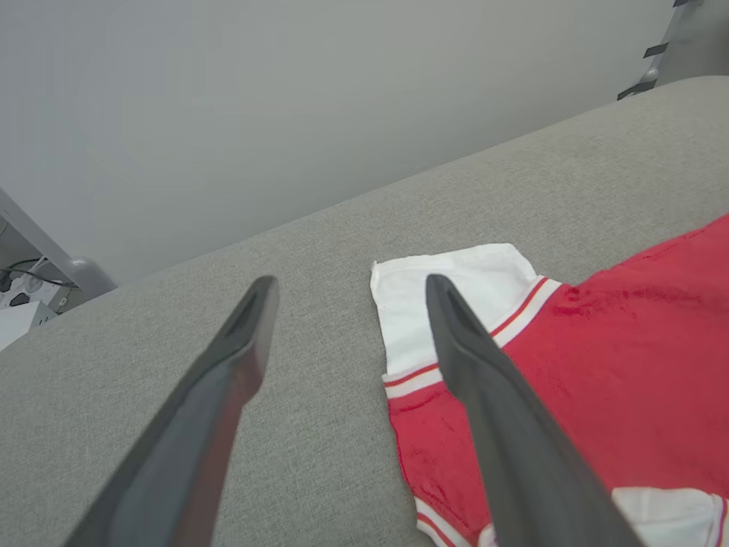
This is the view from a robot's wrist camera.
- is the point at (226,207) more distant from the lens than the point at (52,92)
Return JSON.
- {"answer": true}
- Tell me the distance between the camera and the point at (642,198). Answer in centimetres. Return JSON.
- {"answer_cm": 37.7}
- Estimate the real-world distance between the point at (298,247) and the point at (177,50). Answer in centimetres. Return JSON.
- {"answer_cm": 29.0}
- Estimate the camera's range to the point at (177,50). Answer in centimetres. Return JSON.
- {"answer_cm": 41.5}
- Based on this photo, what's the distance between the point at (325,324) and the point at (226,207) (centimetres)? Return JSON.
- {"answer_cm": 38.4}
- I want to know how far the point at (642,198) is from the point at (52,92). Answer in centimetres. Return JSON.
- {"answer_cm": 65.6}
- Depth of the point at (512,20) from the viewer (centimetres)? Return JSON.
- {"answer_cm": 57.4}
- Please tell me whether the point at (298,247) or the point at (325,324) is farther from the camera. Return JSON.
- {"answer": "point at (298,247)"}
